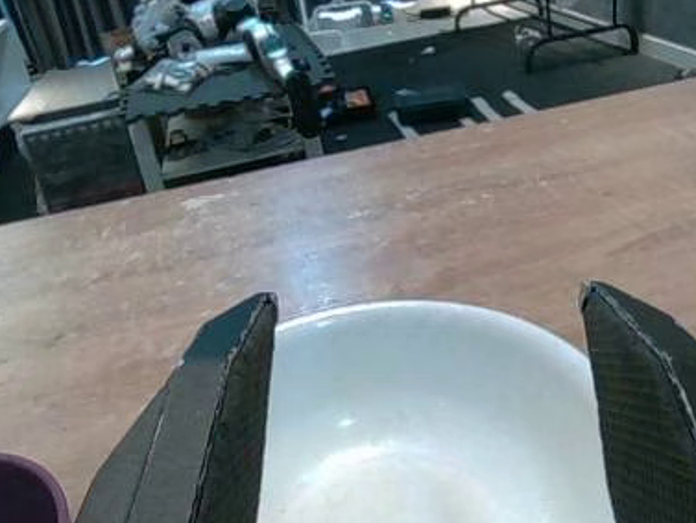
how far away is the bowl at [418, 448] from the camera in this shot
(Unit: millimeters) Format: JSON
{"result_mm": 275}
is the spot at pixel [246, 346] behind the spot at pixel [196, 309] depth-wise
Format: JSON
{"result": false}
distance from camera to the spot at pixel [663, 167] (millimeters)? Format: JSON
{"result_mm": 480}
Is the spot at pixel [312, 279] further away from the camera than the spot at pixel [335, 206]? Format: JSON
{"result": false}
